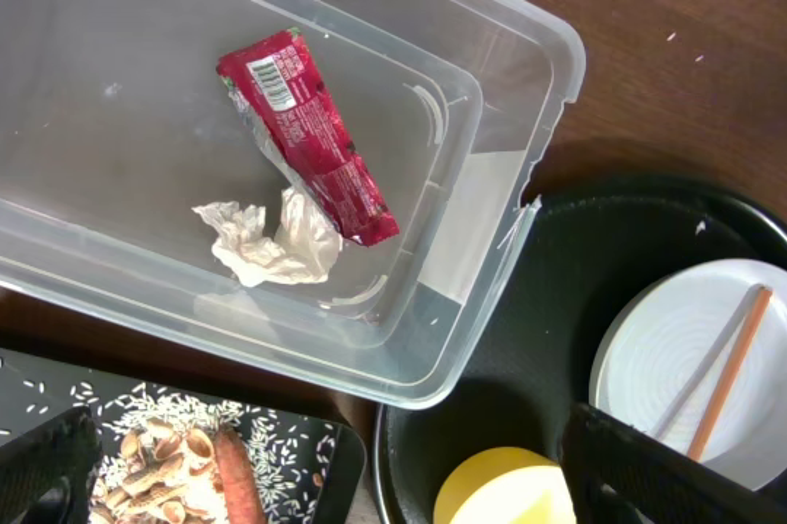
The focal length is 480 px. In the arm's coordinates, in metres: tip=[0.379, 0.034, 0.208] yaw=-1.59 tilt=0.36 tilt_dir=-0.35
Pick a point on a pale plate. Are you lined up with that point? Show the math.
Pale plate: at (663, 332)
Where the gripper would land: (293, 284)
Gap right in the picture ≈ 0.273 m
Gap up in the picture ≈ -0.043 m
Picture right, in the arm's axes = (cos(yaw), sin(yaw)) = (cos(-1.59), sin(-1.59)) = (-0.019, -1.000)
Picture up, in the arm's axes = (-sin(yaw), cos(yaw)) = (1.000, -0.019)
Move = gap right * picture right + gap up * picture up = 0.273 * (-0.019, -1.000) + (-0.043) * (1.000, -0.019) = (-0.048, -0.272) m
Target = tip + move = (0.379, 0.034) + (-0.048, -0.272) = (0.331, -0.238) m
Length of the move = sqrt((-0.048)^2 + (-0.272)^2) = 0.276 m
Lined up (within 0.02 m)? 0.276 >= 0.02, so no
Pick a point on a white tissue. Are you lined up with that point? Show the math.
White tissue: at (292, 259)
Where the gripper would land: (293, 284)
Gap right in the picture ≈ -0.001 m
Gap up in the picture ≈ 0.015 m
Picture right, in the arm's axes = (cos(yaw), sin(yaw)) = (cos(-1.59), sin(-1.59)) = (-0.019, -1.000)
Picture up, in the arm's axes = (-sin(yaw), cos(yaw)) = (1.000, -0.019)
Move = gap right * picture right + gap up * picture up = -0.001 * (-0.019, -1.000) + 0.015 * (1.000, -0.019) = (0.015, 0.001) m
Target = tip + move = (0.379, 0.034) + (0.015, 0.001) = (0.394, 0.035) m
Length of the move = sqrt(0.015^2 + 0.001^2) = 0.015 m
Lined up (within 0.02 m)? 0.015 < 0.02, so yes
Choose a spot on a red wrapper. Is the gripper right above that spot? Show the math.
Red wrapper: at (268, 73)
Where the gripper would land: (293, 284)
Gap right in the picture ≈ -0.014 m
Gap up in the picture ≈ 0.121 m
Picture right, in the arm's axes = (cos(yaw), sin(yaw)) = (cos(-1.59), sin(-1.59)) = (-0.019, -1.000)
Picture up, in the arm's axes = (-sin(yaw), cos(yaw)) = (1.000, -0.019)
Move = gap right * picture right + gap up * picture up = -0.014 * (-0.019, -1.000) + 0.121 * (1.000, -0.019) = (0.121, 0.012) m
Target = tip + move = (0.379, 0.034) + (0.121, 0.012) = (0.500, 0.046) m
Length of the move = sqrt(0.121^2 + 0.012^2) = 0.122 m
Lined up (within 0.02 m)? 0.122 >= 0.02, so no
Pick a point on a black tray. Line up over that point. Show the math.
Black tray: at (618, 235)
Where the gripper would land: (293, 284)
Gap right in the picture ≈ 0.231 m
Gap up in the picture ≈ 0.028 m
Picture right, in the arm's axes = (cos(yaw), sin(yaw)) = (cos(-1.59), sin(-1.59)) = (-0.019, -1.000)
Picture up, in the arm's axes = (-sin(yaw), cos(yaw)) = (1.000, -0.019)
Move = gap right * picture right + gap up * picture up = 0.231 * (-0.019, -1.000) + 0.028 * (1.000, -0.019) = (0.024, -0.232) m
Target = tip + move = (0.379, 0.034) + (0.024, -0.232) = (0.403, -0.198) m
Length of the move = sqrt(0.024^2 + (-0.232)^2) = 0.233 m
Already lined up (within 0.02 m)? 0.233 >= 0.02, so no
